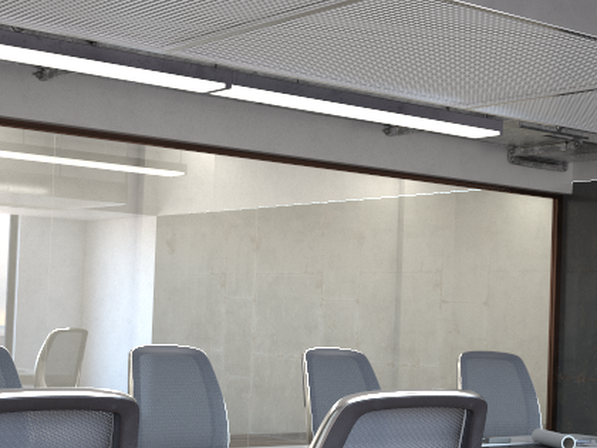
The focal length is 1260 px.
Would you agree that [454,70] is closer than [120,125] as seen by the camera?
Yes

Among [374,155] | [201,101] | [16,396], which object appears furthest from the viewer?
[374,155]

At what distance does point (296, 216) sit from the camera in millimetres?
8992

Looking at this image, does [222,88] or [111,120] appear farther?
[111,120]

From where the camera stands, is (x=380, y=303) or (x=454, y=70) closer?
(x=454, y=70)

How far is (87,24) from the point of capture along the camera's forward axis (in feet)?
14.8

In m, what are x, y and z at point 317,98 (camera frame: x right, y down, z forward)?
(0.10, -0.67, 6.75)

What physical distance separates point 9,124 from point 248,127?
1696 millimetres

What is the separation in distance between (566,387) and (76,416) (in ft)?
28.5

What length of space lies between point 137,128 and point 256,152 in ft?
3.31

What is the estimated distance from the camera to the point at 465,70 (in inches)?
198

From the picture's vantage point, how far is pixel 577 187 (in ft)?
34.7

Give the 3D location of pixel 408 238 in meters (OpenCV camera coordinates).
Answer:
(0.84, 0.11, 9.64)

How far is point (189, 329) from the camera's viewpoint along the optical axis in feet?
27.6

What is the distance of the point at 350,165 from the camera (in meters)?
9.27

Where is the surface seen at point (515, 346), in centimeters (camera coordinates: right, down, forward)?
(179, 101, 1032)

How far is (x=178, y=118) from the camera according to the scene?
8.27 meters

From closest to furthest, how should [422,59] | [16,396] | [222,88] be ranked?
[16,396] < [422,59] < [222,88]

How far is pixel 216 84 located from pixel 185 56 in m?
1.48

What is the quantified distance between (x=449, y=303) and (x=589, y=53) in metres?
5.39

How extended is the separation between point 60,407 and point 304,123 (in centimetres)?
682

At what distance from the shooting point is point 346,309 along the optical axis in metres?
9.24

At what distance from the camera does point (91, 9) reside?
4.28m
